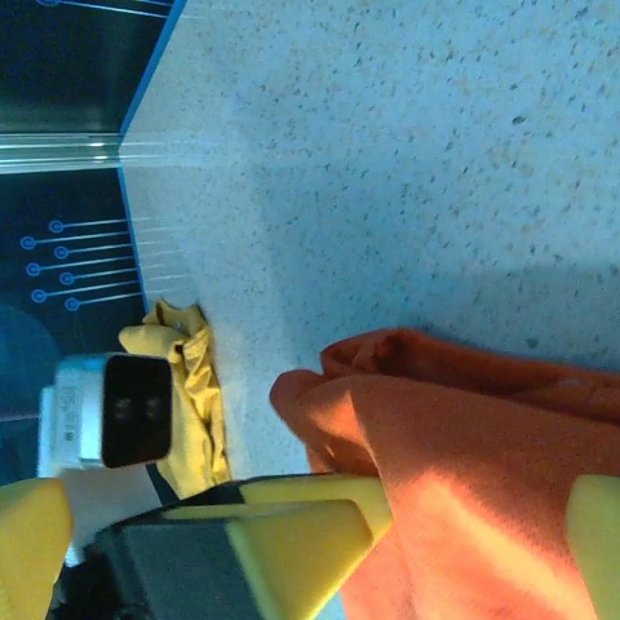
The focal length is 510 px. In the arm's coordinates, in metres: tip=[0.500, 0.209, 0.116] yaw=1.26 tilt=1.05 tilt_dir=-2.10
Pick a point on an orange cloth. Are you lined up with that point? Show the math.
Orange cloth: pixel (478, 439)
Spot straight below the gripper: (596, 398)
Gap right in the image ≈ -0.014 m
Gap up in the image ≈ -0.011 m
Image right, in the arm's axes = (cos(yaw), sin(yaw)) = (cos(1.26), sin(1.26)) = (0.306, 0.952)
Image up, in the arm's axes = (-sin(yaw), cos(yaw)) = (-0.952, 0.306)
Move = gap right * image right + gap up * image up = -0.014 * (0.306, 0.952) + (-0.011) * (-0.952, 0.306) = (0.006, -0.017) m
New position = tip + move = (0.500, 0.209) + (0.006, -0.017) = (0.506, 0.192) m
Distance to move = sqrt(0.006^2 + (-0.017)^2) = 0.018 m
Lined up (within 0.02 m)? 0.018 < 0.02, so yes
